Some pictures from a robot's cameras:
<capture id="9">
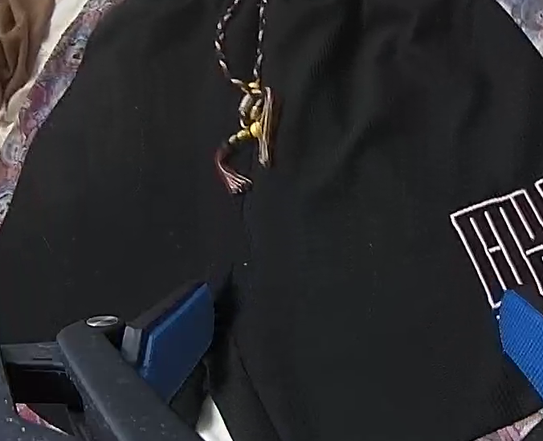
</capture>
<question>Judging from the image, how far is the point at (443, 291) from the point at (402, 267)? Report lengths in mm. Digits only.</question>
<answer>31</answer>
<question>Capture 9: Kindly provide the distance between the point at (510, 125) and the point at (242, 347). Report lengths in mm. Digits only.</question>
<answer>228</answer>
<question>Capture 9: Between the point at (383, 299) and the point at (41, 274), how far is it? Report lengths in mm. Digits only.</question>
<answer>289</answer>
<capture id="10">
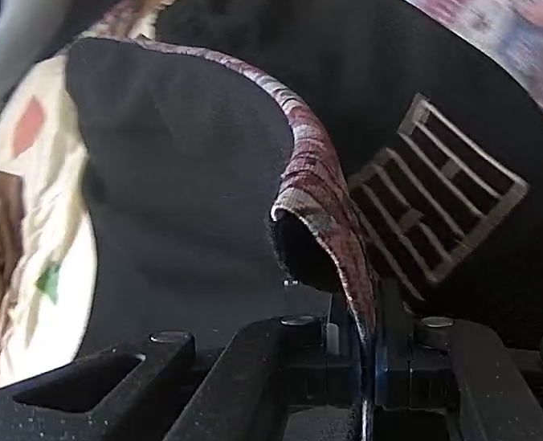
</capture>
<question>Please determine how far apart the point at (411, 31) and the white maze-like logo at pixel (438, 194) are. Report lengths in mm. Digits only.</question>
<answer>95</answer>
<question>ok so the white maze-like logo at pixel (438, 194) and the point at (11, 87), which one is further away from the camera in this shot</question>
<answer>point at (11, 87)</answer>
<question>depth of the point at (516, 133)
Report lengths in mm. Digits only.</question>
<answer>212</answer>
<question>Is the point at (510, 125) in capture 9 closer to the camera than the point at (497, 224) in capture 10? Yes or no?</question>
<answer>no</answer>
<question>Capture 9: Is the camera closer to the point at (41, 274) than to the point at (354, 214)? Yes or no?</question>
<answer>no</answer>
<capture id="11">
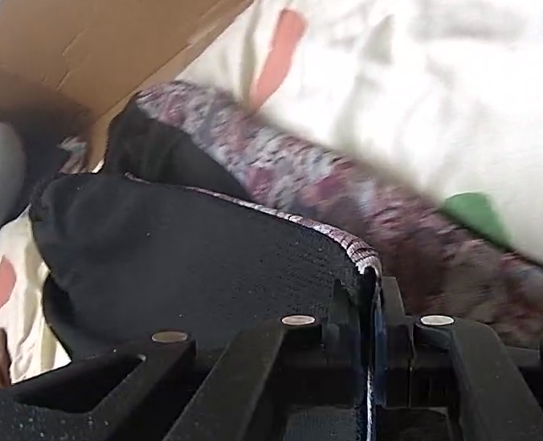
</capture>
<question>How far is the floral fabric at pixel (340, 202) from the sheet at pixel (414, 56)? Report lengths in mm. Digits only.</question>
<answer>81</answer>
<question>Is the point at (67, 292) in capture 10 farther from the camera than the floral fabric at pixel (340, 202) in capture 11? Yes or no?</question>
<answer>yes</answer>
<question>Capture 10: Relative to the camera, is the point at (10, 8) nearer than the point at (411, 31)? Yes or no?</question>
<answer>no</answer>
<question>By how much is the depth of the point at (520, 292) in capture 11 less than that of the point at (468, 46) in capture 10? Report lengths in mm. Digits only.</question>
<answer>60</answer>
